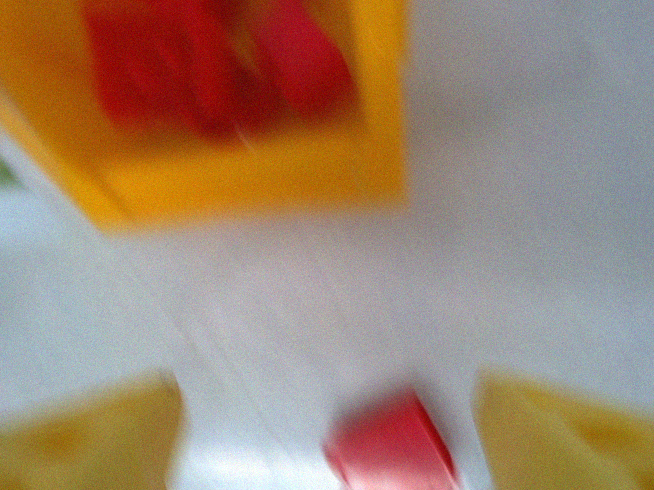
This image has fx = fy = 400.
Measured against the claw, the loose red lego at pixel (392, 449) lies right.
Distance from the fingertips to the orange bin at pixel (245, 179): 0.075 metres.
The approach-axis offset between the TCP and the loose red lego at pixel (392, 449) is 0.033 metres.
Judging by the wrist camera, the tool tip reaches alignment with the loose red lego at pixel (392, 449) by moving down.
